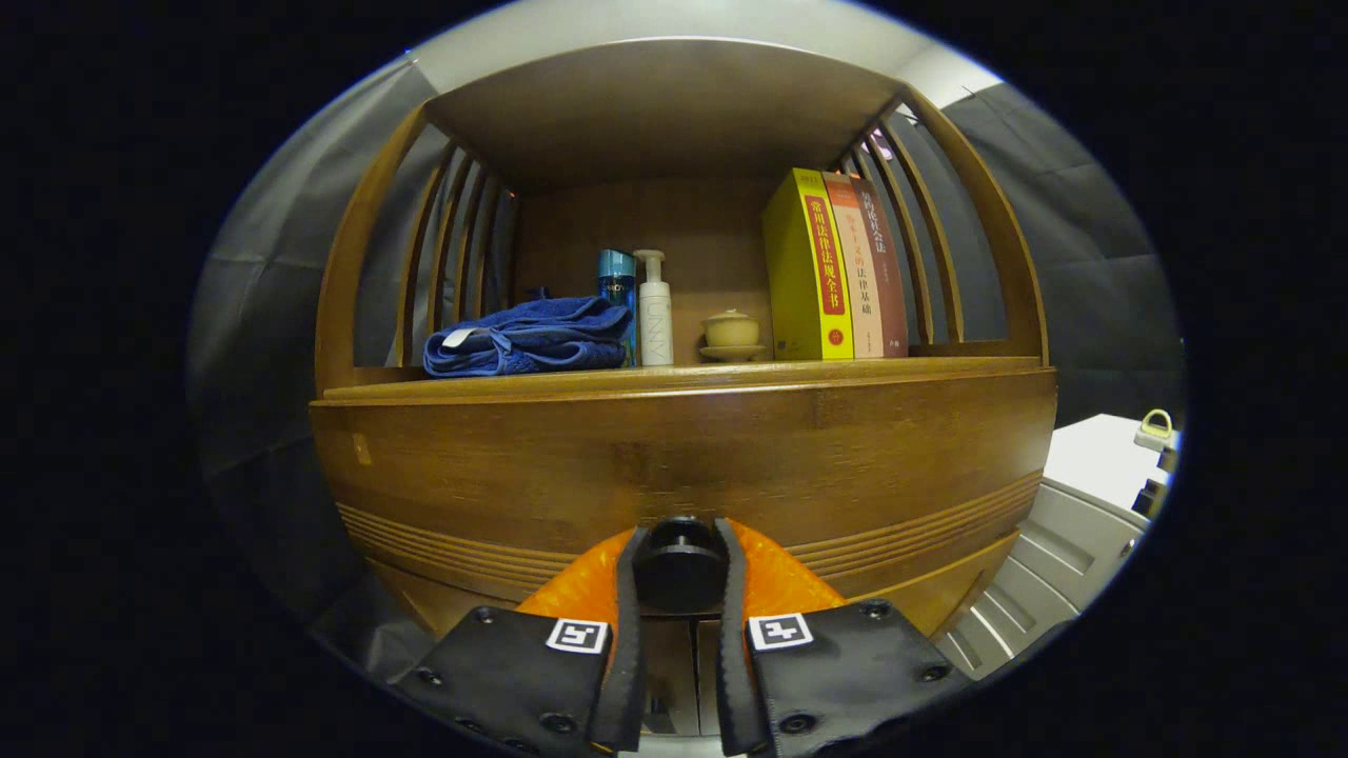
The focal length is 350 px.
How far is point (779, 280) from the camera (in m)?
0.457
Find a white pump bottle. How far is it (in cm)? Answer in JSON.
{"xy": [653, 296], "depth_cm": 46.8}
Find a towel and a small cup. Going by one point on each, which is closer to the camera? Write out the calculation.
Towel: pixel (559, 333), depth: about 25.7 cm
Small cup: pixel (732, 327), depth: about 43.7 cm
Compare the depths: 25.7 < 43.7
Answer: towel
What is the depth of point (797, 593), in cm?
8.4
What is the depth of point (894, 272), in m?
0.339
